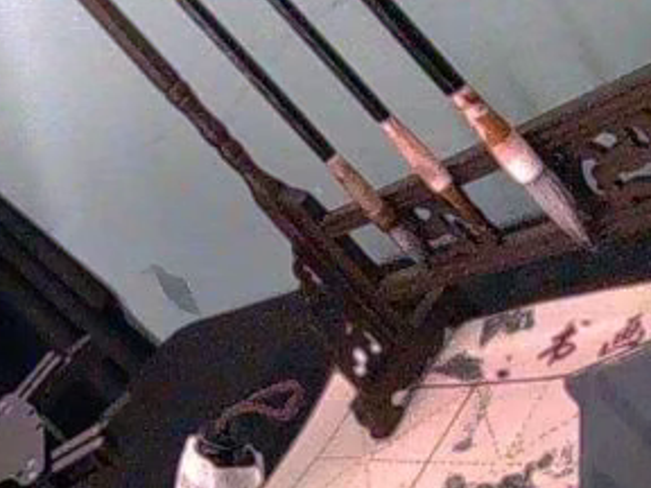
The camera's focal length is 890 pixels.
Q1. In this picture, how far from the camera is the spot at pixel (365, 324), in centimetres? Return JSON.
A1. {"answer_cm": 48.5}

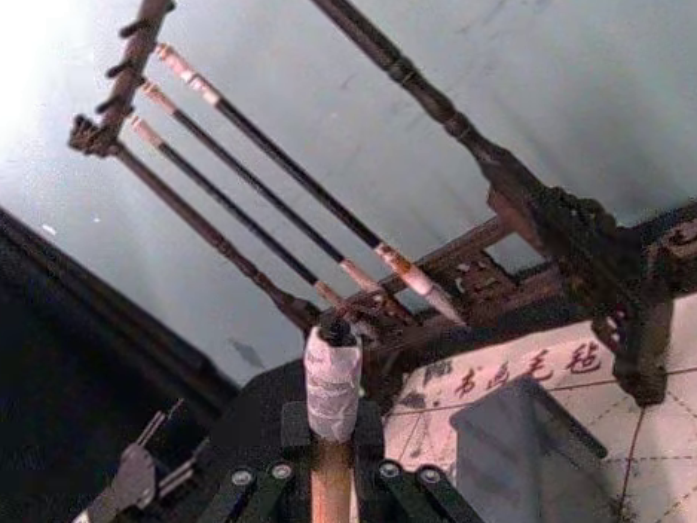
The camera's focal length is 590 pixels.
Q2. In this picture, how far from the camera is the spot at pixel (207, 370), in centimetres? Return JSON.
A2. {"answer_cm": 108.5}

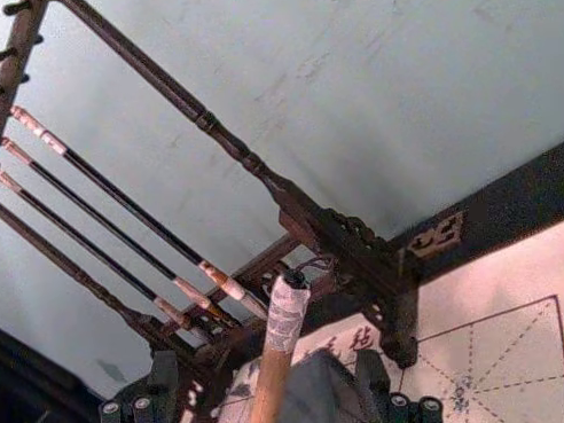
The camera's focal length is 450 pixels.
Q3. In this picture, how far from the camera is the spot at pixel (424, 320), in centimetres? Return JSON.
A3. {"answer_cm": 32.1}

